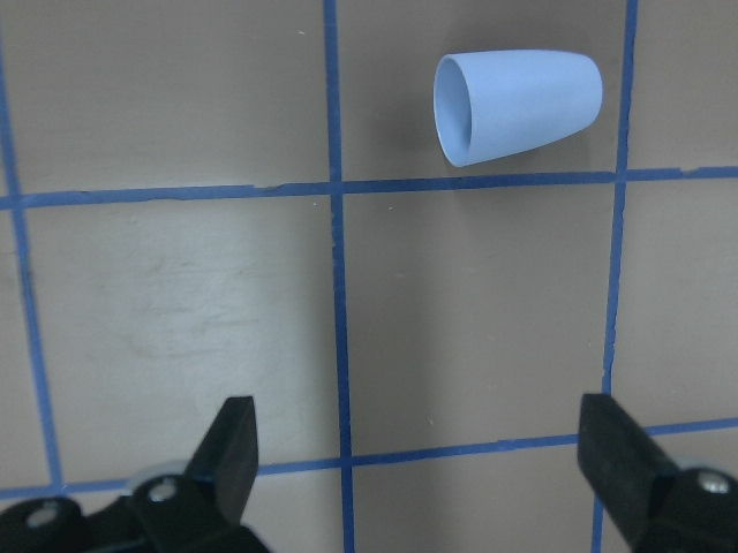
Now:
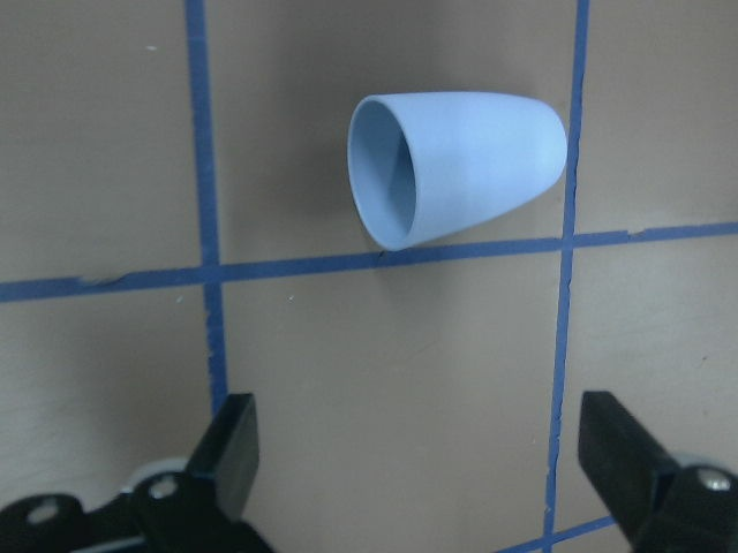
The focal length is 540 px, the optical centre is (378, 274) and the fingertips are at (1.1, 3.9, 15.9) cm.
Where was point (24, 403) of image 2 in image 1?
[217, 267]
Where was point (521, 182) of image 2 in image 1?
[557, 120]
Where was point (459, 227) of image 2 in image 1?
[508, 154]
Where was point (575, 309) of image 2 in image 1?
[629, 234]
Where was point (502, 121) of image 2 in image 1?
[545, 70]
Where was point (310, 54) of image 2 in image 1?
[408, 26]
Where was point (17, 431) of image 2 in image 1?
[213, 285]
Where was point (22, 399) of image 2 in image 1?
[216, 263]
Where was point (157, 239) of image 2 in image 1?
[301, 161]
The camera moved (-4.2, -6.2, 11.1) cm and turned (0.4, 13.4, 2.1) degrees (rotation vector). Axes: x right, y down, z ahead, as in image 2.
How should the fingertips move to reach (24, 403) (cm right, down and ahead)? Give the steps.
In image 1: (217, 267)
Lens distortion: small
Corrected for the turn = (217, 267) rotated by (-0.4, -13.4, -2.1) degrees = (66, 279)
Parallax in y = 279 - 403 = -124 px
Pixels from centre = 279 - 274 = 5 px
Depth = (focal length · move down - pixels from centre · move ahead) / parallax = (540 · (-6.2) - 5 · 11.1) / (-124) = (-3348 - 55.5) / (-124) = -3403.5 / (-124) = 27.4 cm
Right of the camera = (x - centre x) · depth / focal length = (24 - 378) · 27.4 / 540 = -18.0 cm
Down from the camera = (y - centre y) · depth / focal length = (403 - 274) · 27.4 / 540 = 6.5 cm
From the fingertips = (right, down, depth) - fingertips = (-18.0, 6.5, 27.4) - (1.1, 3.9, 15.9) = (-19.1, 2.6, 11.5) cm
Would the fingertips close on that exact spot? no
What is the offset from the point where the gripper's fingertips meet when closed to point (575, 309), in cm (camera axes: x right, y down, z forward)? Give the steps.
In image 1: (629, 234)
Lens distortion: small
Corrected for the turn = (629, 234) rotated by (-0.4, -13.4, -2.1) degrees = (487, 234)
Parallax in x = 487 - 575 = -88 px
Pixels from centre = 487 - 378 = 109 px
Depth = (focal length · move right - pixels from centre · move ahead) / parallax = (540 · (-4.2) - 109 · 11.1) / (-88) = (-2268 - 1209.9) / (-88) = -3477.9 / (-88) = 39.5 cm
Right of the camera = (x - centre x) · depth / focal length = (575 - 378) · 39.5 / 540 = 14.4 cm
Down from the camera = (y - centre y) · depth / focal length = (309 - 274) · 39.5 / 540 = 2.6 cm
From the fingertips = (right, down, depth) - fingertips = (14.4, 2.6, 39.5) - (1.1, 3.9, 15.9) = (13.3, -1.3, 23.6) cm
Would the fingertips close on that exact spot? no
